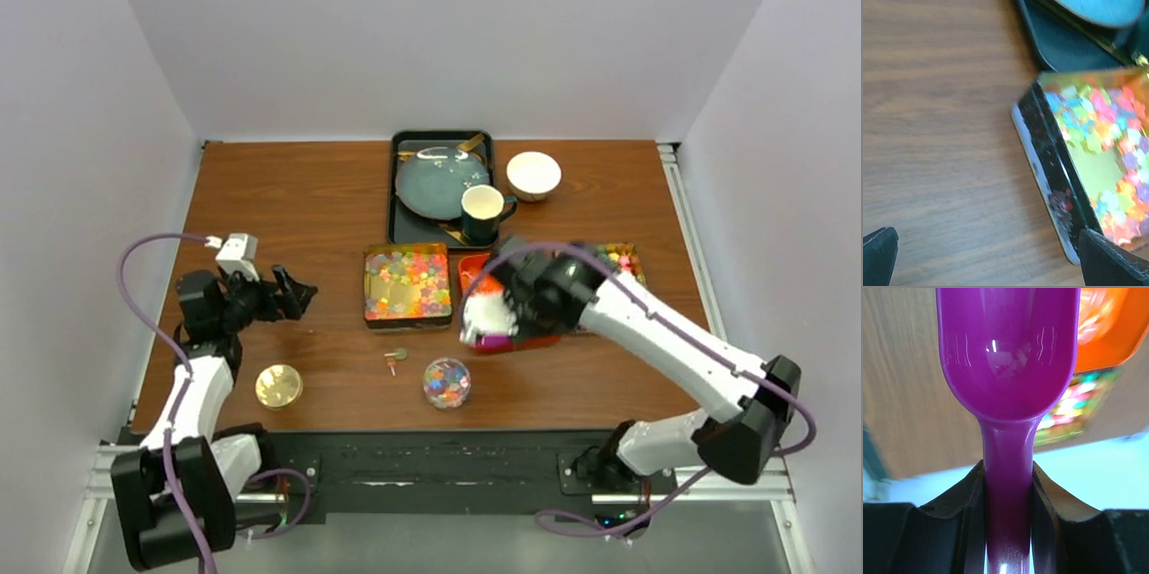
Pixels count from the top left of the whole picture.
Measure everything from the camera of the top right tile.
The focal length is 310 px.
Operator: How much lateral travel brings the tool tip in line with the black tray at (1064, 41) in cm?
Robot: 8.3 cm right.
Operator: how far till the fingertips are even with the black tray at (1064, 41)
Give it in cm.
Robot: Around 30.3 cm.
